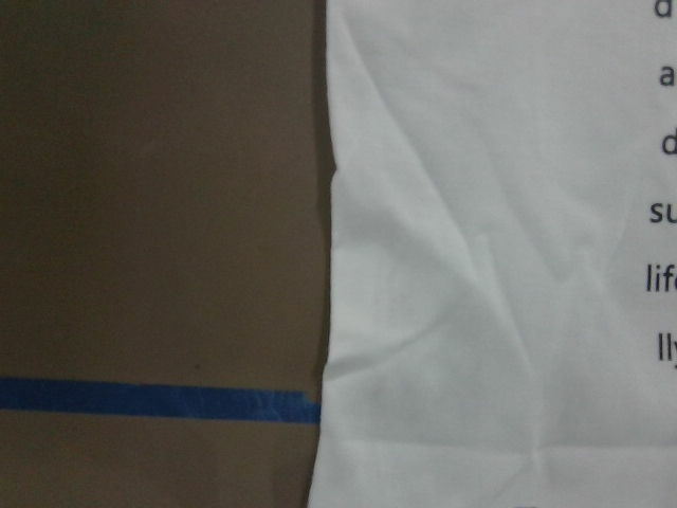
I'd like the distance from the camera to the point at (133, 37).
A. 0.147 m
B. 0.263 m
A
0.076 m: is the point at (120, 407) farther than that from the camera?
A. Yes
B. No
A
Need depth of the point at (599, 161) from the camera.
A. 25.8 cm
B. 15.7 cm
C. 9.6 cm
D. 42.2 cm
B
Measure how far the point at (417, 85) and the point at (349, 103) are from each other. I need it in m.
0.022 m
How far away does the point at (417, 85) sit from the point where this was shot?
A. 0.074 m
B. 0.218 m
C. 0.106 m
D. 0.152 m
D
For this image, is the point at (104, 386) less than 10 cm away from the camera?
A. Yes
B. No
B
